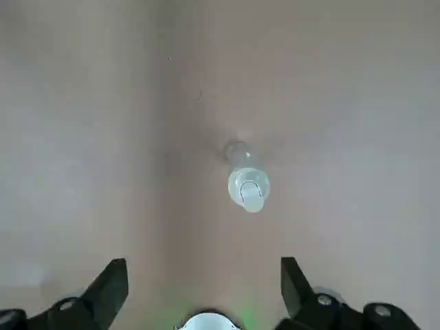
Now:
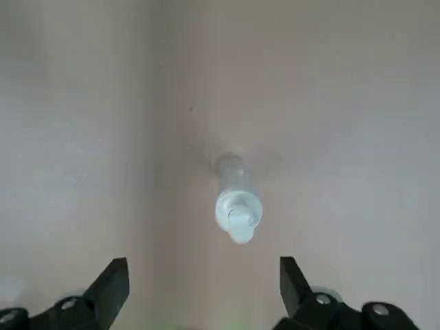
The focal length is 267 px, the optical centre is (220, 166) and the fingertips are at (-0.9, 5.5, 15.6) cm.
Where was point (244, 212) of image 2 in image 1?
[254, 185]
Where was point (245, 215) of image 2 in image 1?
[255, 188]
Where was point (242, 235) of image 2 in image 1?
[253, 205]
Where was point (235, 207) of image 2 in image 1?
[246, 182]
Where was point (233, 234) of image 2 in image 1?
[245, 204]
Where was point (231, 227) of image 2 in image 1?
[243, 199]
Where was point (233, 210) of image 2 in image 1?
[244, 184]
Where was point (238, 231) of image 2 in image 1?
[250, 202]
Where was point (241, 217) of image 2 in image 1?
[252, 190]
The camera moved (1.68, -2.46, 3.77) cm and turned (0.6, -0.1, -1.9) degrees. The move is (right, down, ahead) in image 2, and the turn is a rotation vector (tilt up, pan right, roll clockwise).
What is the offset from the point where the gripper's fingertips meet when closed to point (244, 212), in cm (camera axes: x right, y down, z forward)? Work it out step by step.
Match in image 1: (254, 185)
Lens distortion: small
With the camera's turn undone = (254, 185) rotated by (-0.6, 0.1, 1.9) degrees = (254, 189)
Disparity in y = 189 − 212 = -23 px
Pixels from centre = 189 − 166 = 23 px
Depth = (focal length × move down − pixels from centre × move ahead) ÷ disparity = (267 × (-2.46) − 23 × 3.77) ÷ (-23) = (-656.82 − 86.71) ÷ (-23) = -743.53 ÷ (-23) = 32.3 cm
Right of the camera = (x − centre x) × depth ÷ focal length = (244 − 220) × 32.3 ÷ 267 = 2.9 cm
Down from the camera = (y − centre y) × depth ÷ focal length = (212 − 166) × 32.3 ÷ 267 = 5.6 cm
Offset = (right, down, depth) − fingertips = (2.9, 5.6, 32.3) − (-0.9, 5.5, 15.6) = (3.8, 0.1, 16.7) cm
Is that point where the fingertips would close? no
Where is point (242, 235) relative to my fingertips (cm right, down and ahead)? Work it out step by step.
Match in image 1: (253, 205)
Lens distortion: small
With the camera's turn undone = (253, 205) rotated by (-0.6, 0.1, 1.9) degrees = (252, 209)
Disparity in y = 209 − 235 = -26 px
Pixels from centre = 209 − 166 = 43 px
Depth = (focal length × move down − pixels from centre × move ahead) ÷ disparity = (267 × (-2.46) − 43 × 3.77) ÷ (-26) = (-656.82 − 162.11) ÷ (-26) = -818.93 ÷ (-26) = 31.5 cm
Right of the camera = (x − centre x) × depth ÷ focal length = (242 − 220) × 31.5 ÷ 267 = 2.6 cm
Down from the camera = (y − centre y) × depth ÷ focal length = (235 − 166) × 31.5 ÷ 267 = 8.1 cm
Offset = (right, down, depth) − fingertips = (2.6, 8.1, 31.5) − (-0.9, 5.5, 15.6) = (3.5, 2.6, 15.9) cm
Is that point where the fingertips would close? no
